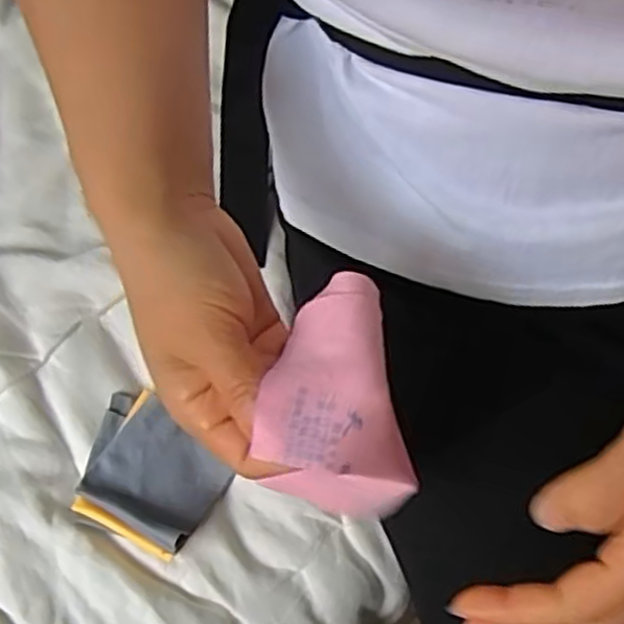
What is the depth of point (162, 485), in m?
0.465
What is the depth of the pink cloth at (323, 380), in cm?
29.0
